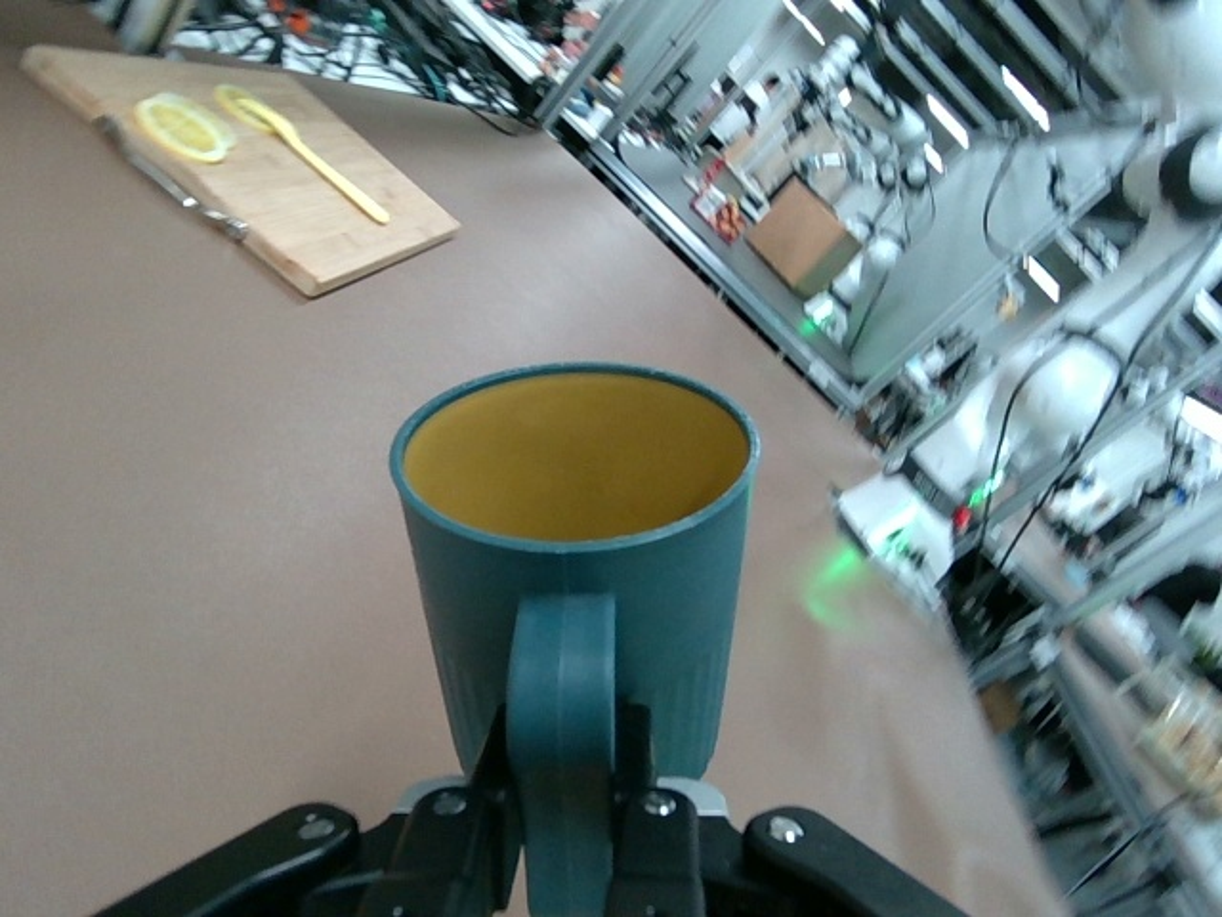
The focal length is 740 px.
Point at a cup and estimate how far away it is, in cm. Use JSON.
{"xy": [575, 495], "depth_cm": 21.2}
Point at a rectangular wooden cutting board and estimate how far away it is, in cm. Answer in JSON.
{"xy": [316, 239], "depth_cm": 58.5}
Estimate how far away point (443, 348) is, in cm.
64.8
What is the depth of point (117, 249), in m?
0.442
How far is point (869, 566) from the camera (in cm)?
111.6
